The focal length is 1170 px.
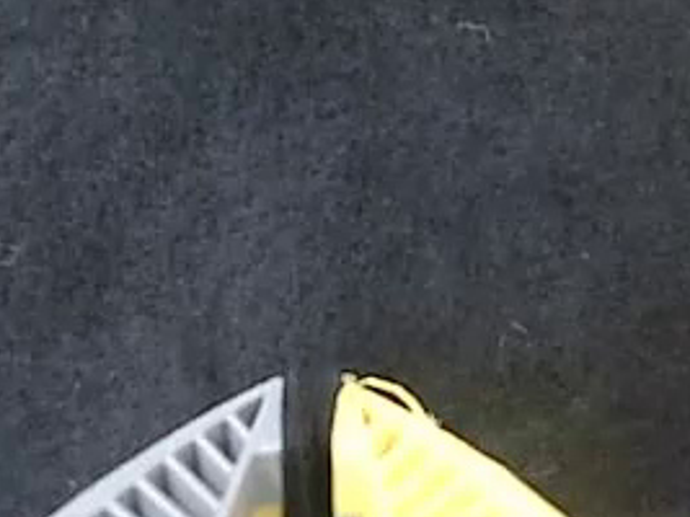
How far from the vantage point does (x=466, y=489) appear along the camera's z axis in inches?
4.27

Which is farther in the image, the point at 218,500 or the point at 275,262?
the point at 275,262

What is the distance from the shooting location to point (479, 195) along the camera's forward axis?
138mm

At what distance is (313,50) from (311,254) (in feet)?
0.08

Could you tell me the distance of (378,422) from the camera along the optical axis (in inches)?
4.81

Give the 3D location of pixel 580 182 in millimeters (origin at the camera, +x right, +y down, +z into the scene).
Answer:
(28, -9, 137)

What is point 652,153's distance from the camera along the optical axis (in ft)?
0.45

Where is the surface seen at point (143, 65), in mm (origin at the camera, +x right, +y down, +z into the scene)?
(-25, -24, 144)

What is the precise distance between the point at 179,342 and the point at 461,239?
3.6cm

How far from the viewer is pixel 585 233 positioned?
5.38 inches

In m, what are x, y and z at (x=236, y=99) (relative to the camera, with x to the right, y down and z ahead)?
(-0.013, -0.019, 0.142)

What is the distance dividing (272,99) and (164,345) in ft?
0.11

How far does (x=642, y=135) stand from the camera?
0.14m

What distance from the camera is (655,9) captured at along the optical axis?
0.14 metres

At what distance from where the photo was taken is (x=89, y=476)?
141 mm

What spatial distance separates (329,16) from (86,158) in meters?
0.03

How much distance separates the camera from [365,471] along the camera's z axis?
115 mm

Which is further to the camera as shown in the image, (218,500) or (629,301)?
(629,301)

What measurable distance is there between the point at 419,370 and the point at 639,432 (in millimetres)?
26

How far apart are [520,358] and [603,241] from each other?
0.054 feet
